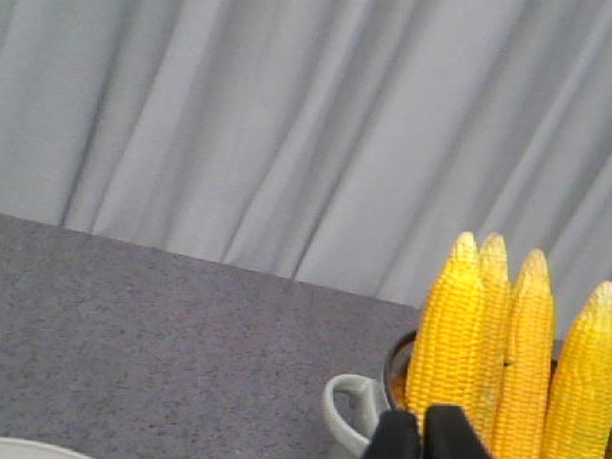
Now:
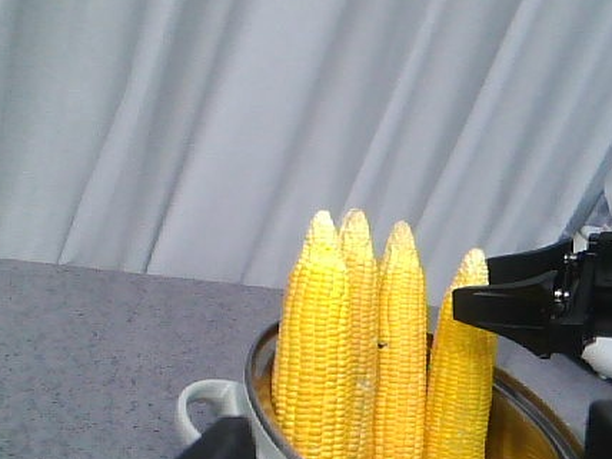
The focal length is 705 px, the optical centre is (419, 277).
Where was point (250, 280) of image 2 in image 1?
[384, 295]
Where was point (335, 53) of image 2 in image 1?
[485, 89]
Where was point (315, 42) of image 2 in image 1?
[468, 78]
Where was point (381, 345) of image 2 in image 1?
[506, 363]
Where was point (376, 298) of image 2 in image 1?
[507, 318]
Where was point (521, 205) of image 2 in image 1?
out of view
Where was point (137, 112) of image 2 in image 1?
[305, 133]
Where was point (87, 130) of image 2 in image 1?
[261, 147]
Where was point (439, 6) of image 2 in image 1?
[590, 48]
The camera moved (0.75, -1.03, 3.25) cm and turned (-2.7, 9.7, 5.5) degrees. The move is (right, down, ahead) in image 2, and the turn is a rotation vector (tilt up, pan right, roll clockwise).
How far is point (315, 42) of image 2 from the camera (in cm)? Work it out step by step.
Same point in image 1: (468, 78)
Lens distortion: small
With the camera's turn undone = (468, 78) rotated by (2.7, -9.7, -5.5) degrees = (327, 42)
Shift in x = 327 − 315 = 12 px
Pixels from centre = 327 − 419 = -92 px
Depth = (focal length × move right − pixels from centre × move ahead) ÷ shift = (705 × 0.75 − (-92) × 3.25) ÷ 12 = (528.75 − (-299)) ÷ 12 = 827.75 ÷ 12 = 69.0 cm
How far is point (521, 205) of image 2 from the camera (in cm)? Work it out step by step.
Same point in image 1: out of view, so can't triangulate
Depth by eye ≈ 98.3 cm
